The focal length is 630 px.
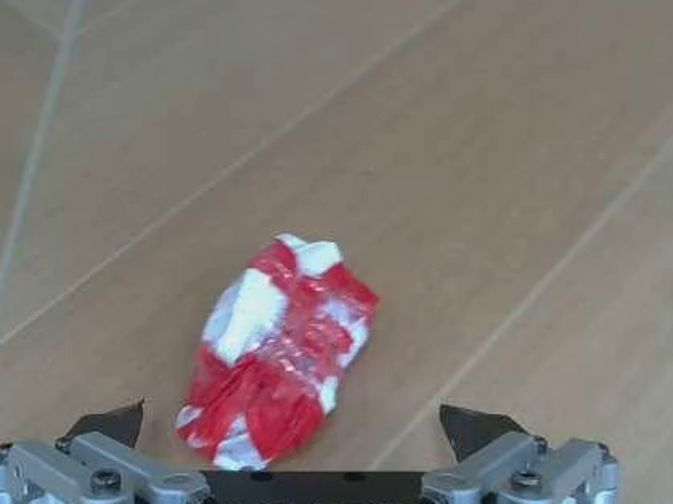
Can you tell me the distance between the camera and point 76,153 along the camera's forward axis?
256 mm

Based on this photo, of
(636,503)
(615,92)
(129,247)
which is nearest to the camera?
(636,503)

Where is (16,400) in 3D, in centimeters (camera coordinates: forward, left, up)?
(20.7, 11.2, -5.2)

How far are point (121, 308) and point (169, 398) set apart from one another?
0.039 meters

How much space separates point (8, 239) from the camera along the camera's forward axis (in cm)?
23.5

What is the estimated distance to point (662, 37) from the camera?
306 mm

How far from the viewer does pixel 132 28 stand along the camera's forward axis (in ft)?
0.945

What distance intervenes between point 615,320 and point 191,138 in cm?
17.8

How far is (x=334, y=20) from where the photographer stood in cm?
29.6

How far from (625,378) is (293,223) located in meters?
0.131

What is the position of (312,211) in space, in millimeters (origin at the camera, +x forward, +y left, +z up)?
(252, 10, 16)

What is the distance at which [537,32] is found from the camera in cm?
30.3

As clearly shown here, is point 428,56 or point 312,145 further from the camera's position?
point 428,56

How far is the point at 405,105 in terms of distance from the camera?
10.95 inches

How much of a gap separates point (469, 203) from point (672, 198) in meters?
0.080

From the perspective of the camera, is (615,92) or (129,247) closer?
(129,247)

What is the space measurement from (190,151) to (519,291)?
0.464ft

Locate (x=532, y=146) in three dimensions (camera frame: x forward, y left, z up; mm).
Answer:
(272, -80, 43)

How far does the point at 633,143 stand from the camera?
0.275 m

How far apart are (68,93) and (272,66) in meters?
0.092

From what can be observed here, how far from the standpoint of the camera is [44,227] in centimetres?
23.9

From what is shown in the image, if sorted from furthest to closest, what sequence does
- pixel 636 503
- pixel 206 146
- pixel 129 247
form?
pixel 206 146
pixel 129 247
pixel 636 503
